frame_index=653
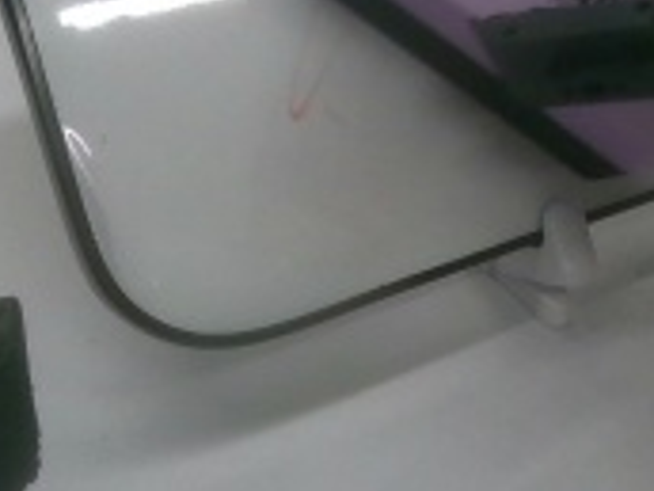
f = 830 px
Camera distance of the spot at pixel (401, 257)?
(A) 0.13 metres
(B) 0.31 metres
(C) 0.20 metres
(C)
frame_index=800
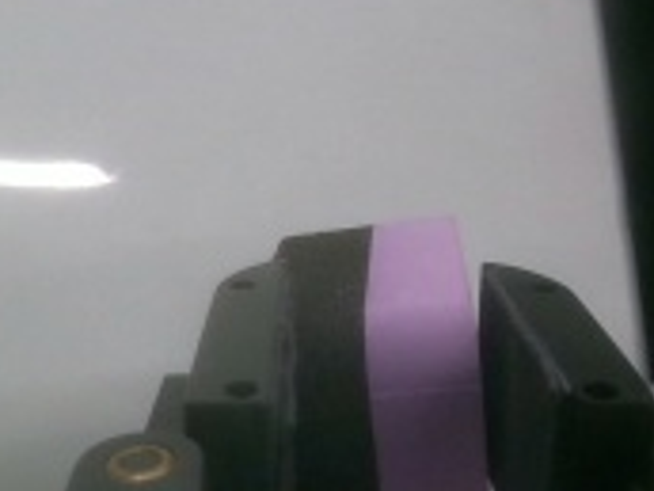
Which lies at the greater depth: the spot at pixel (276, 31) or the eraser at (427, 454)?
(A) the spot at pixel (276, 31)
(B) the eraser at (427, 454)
(A)
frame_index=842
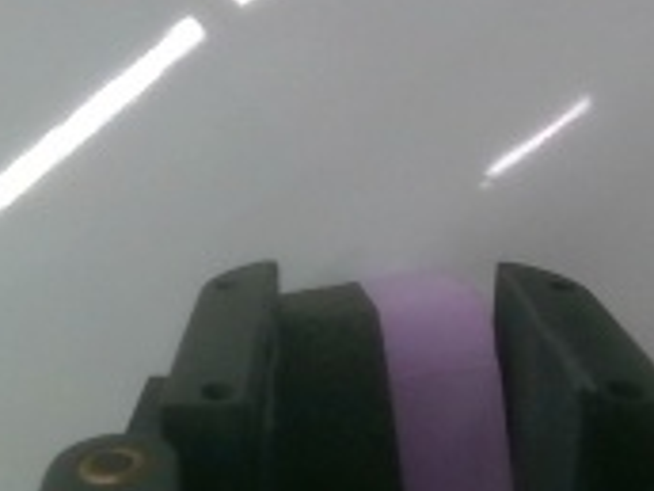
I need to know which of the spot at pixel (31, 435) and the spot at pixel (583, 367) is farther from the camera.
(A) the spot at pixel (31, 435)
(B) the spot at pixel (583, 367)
(A)
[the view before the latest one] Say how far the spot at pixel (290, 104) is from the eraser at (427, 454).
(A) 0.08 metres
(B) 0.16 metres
(B)
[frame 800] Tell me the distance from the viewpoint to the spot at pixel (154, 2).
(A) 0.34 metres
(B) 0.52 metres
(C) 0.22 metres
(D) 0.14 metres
(C)
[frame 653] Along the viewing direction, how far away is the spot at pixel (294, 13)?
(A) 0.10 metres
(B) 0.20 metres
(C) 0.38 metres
(B)
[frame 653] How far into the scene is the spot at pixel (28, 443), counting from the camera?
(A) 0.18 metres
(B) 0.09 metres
(B)
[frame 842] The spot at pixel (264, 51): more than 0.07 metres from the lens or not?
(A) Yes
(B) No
(A)
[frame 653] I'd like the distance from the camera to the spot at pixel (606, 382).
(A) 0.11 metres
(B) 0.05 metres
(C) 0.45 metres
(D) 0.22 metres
(D)
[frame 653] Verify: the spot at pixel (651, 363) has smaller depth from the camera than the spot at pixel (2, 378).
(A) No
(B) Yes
(A)
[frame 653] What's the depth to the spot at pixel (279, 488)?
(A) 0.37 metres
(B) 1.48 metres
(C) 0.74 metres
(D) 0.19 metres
(D)
